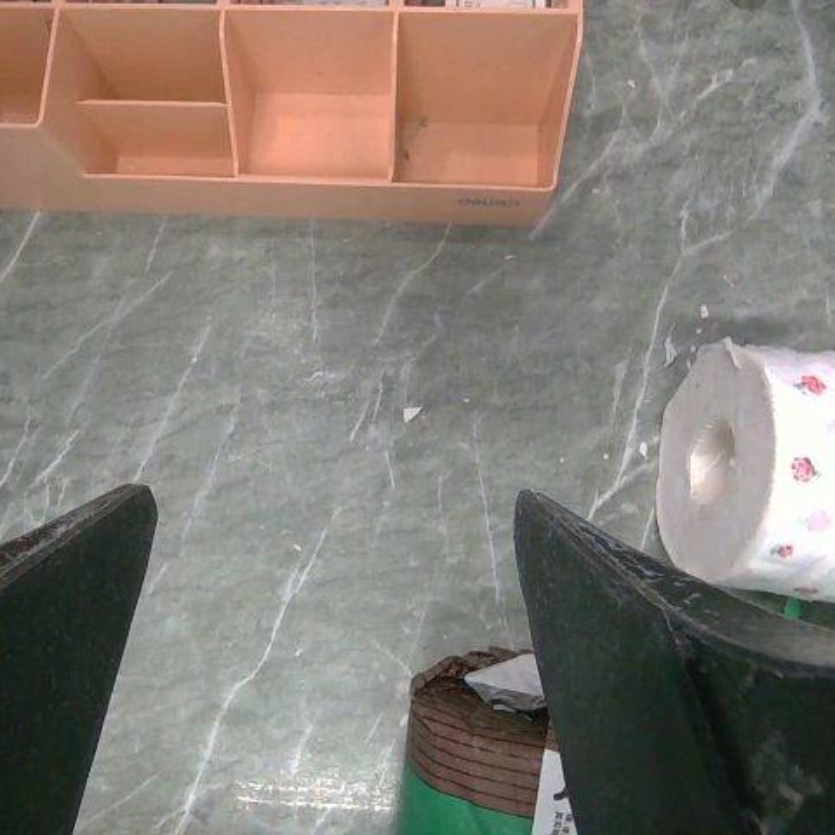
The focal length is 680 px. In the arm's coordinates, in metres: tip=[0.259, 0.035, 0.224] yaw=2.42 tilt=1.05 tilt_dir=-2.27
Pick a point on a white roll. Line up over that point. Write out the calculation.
White roll: pixel (787, 461)
Going straight down, the gripper lands at: (384, 529)
Gap right in the image: about 0.151 m
Gap up in the image: about 0.022 m
Image right, in the arm's axes = (cos(yaw), sin(yaw)) = (cos(2.42), sin(2.42)) = (-0.751, 0.661)
Image up, in the arm's axes = (-sin(yaw), cos(yaw)) = (-0.661, -0.751)
Move = gap right * image right + gap up * image up = 0.151 * (-0.751, 0.661) + 0.022 * (-0.661, -0.751) = (-0.128, 0.083) m
Goal = tip + move = (0.259, 0.035) + (-0.128, 0.083) = (0.131, 0.118) m
Length of the move = sqrt((-0.128)^2 + 0.083^2) = 0.153 m
Lined up to begin with (within 0.02 m)? 0.153 >= 0.02, so no
